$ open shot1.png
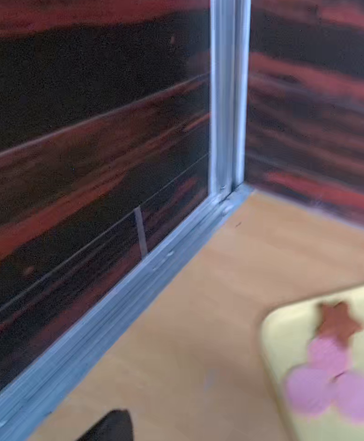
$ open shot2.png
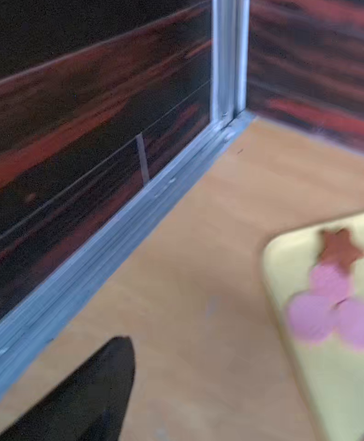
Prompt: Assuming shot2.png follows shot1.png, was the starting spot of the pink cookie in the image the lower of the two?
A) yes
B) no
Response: A)

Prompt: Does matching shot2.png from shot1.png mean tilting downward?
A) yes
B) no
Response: A)

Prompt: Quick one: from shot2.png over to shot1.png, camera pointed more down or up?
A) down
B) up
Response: B)

